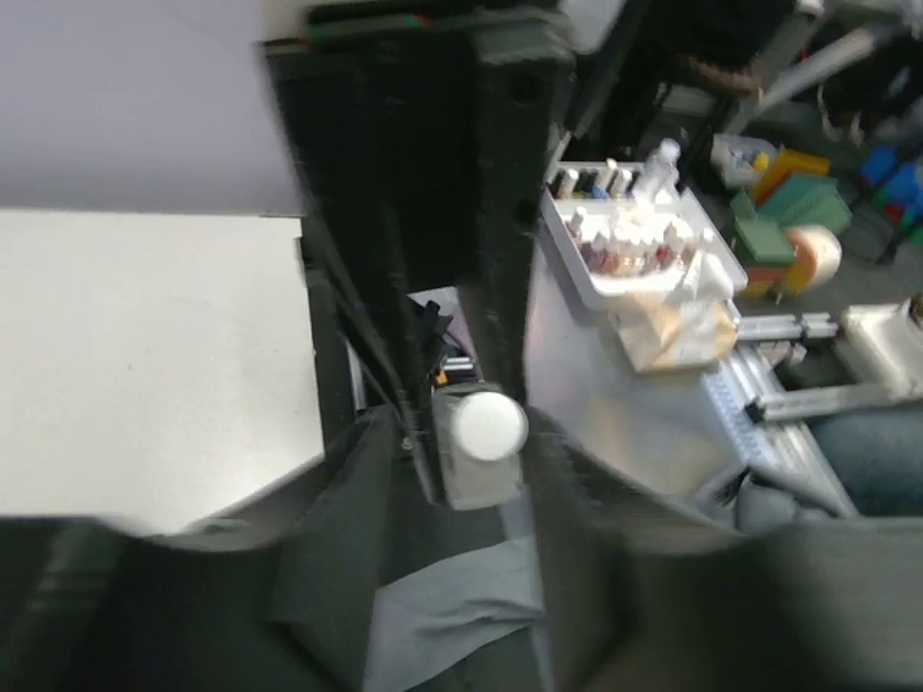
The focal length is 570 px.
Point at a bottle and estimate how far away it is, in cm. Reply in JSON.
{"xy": [658, 173], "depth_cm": 87.1}
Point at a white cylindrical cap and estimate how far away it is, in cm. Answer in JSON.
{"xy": [488, 428], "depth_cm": 13.4}
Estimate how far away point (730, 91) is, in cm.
165.5
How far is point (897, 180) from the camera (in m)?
2.698
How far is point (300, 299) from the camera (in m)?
0.665
